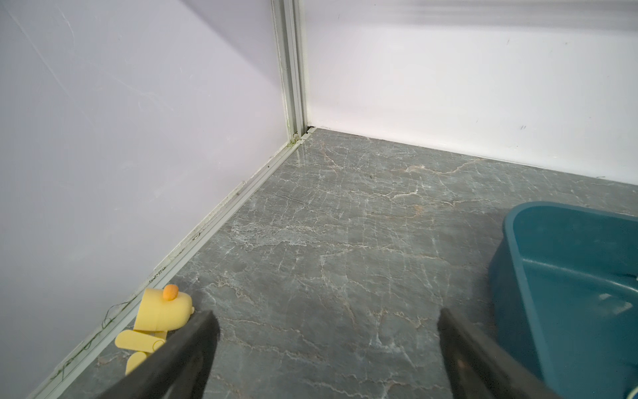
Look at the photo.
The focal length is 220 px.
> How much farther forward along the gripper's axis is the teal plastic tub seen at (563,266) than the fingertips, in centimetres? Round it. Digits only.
10
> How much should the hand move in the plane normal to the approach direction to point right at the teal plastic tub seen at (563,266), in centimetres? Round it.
right: 23 / down: 6
